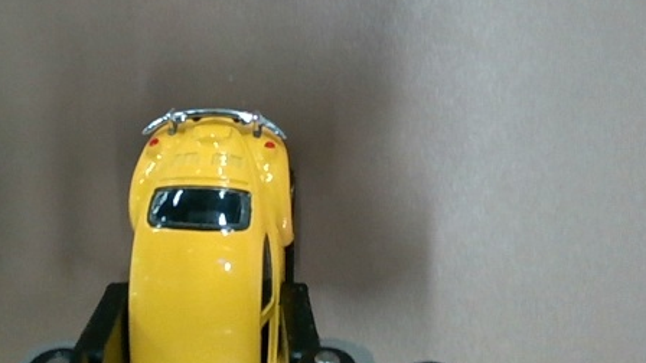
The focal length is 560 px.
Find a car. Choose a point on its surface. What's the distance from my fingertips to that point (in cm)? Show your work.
Where the fingertips would meet: pixel (205, 313), depth ≈ 16.4 cm
Car: pixel (209, 203), depth ≈ 13.1 cm
Ahead = object depth - fingertip depth = 13.1 - 16.4 = -3.3 cm
Right of the fingertips ≈ 0.3 cm
Down from the fingertips ≈ -3.9 cm
Straight-line distance = sqrt(ahead^2 + right^2 + down^2) = sqrt((-3.3)^2 + 0.3^2 + (-3.9)^2) = 5.1 cm
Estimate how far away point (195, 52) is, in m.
0.17
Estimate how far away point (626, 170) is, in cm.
15.1
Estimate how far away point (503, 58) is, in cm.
15.3
